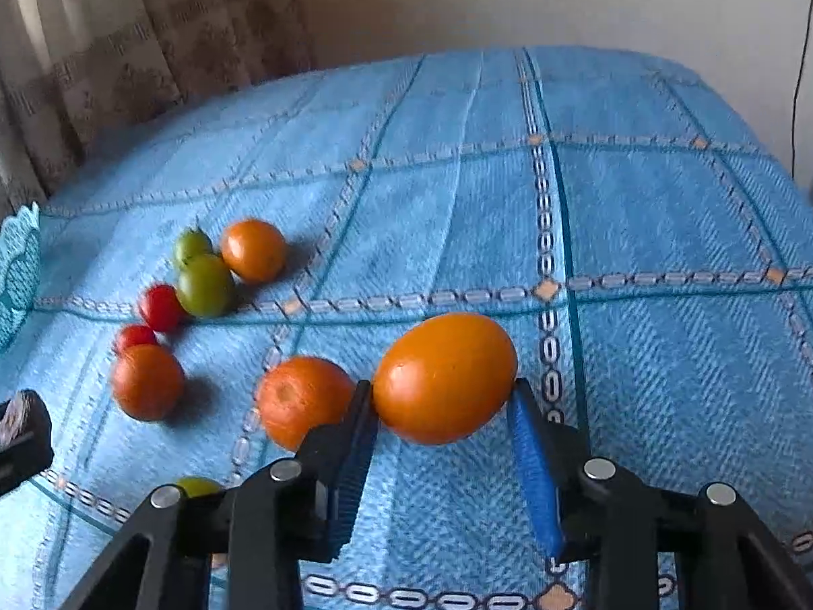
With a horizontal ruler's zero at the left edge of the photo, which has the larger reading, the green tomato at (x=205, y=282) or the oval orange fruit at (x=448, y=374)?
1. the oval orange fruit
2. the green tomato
1
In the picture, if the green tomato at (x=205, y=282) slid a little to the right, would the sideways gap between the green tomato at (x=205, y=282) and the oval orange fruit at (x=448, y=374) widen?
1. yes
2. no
2
